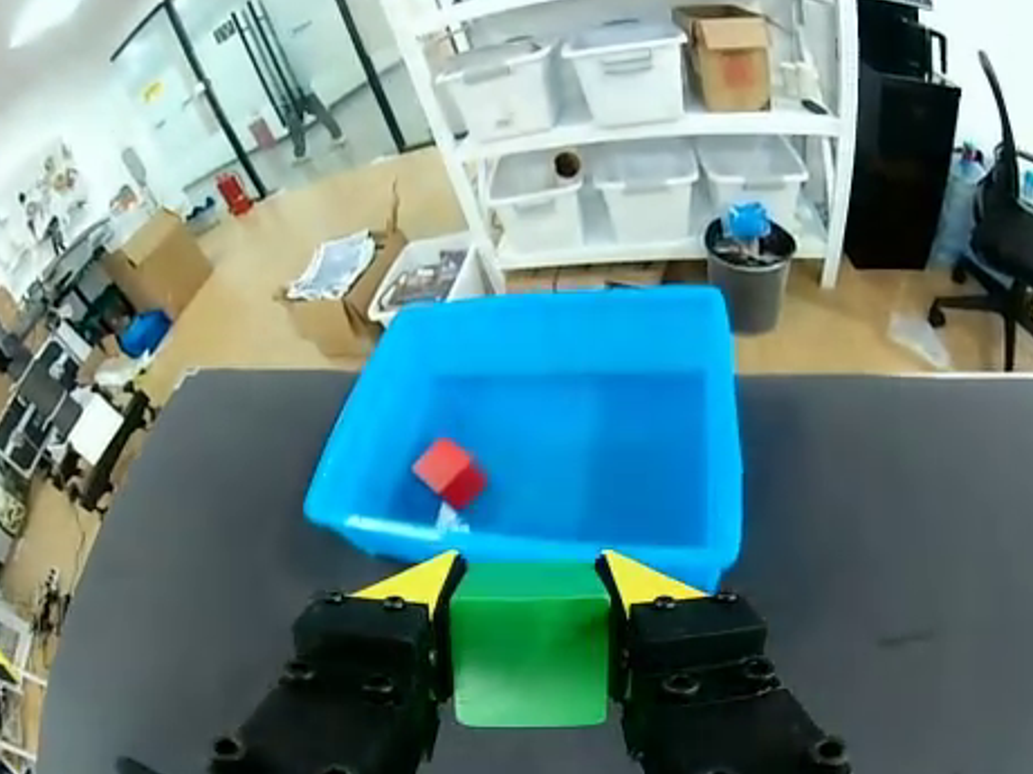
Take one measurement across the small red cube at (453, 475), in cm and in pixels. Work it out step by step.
Actual size ≈ 4.2 cm
Edge pixels: (427, 449), (475, 497)
Size in pixels = √((475 − 427)² + (497 − 449)²) = 68 px
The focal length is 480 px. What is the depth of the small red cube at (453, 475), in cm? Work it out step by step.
Depth = focal length × actual size / size in pixels = 480 × 4.2 / 68 = 29.6 cm
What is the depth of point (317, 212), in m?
2.68
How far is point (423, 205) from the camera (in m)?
2.28
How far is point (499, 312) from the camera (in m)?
0.31
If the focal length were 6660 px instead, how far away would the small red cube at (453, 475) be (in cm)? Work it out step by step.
Depth = focal length × actual size / size in pixels = 6660 × 4.2 / 68 = 411.4 cm
